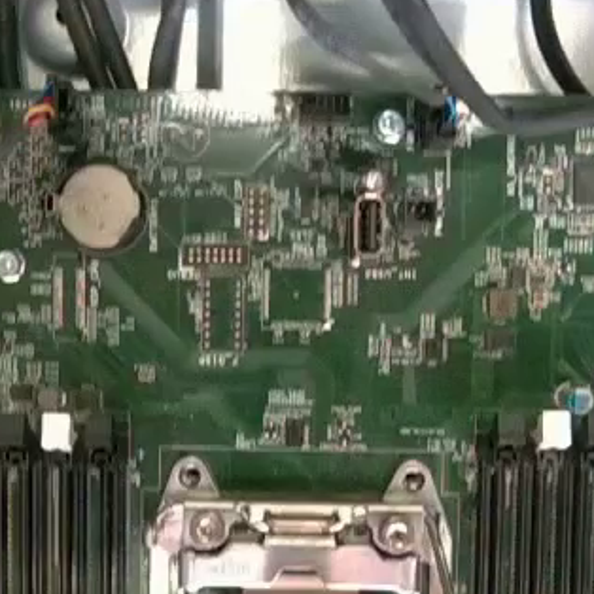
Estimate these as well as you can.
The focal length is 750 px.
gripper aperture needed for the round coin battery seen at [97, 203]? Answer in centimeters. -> 2.0 cm
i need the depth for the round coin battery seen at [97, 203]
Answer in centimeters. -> 18.2 cm
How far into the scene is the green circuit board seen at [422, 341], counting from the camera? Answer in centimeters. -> 18.7 cm
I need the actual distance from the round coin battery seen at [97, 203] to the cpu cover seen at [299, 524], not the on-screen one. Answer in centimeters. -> 9.2 cm
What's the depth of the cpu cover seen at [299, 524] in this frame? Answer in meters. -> 0.184 m
